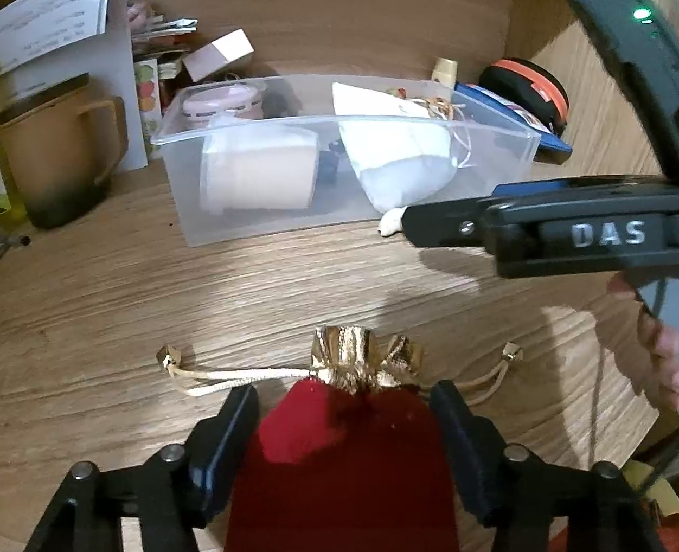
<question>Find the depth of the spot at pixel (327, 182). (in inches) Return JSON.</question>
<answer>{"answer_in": 7.6}</answer>
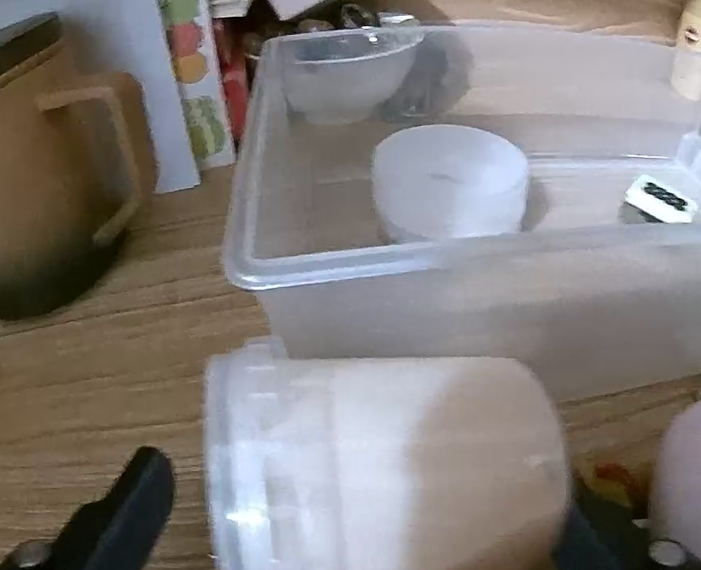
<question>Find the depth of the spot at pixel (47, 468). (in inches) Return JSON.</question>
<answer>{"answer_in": 5.3}</answer>
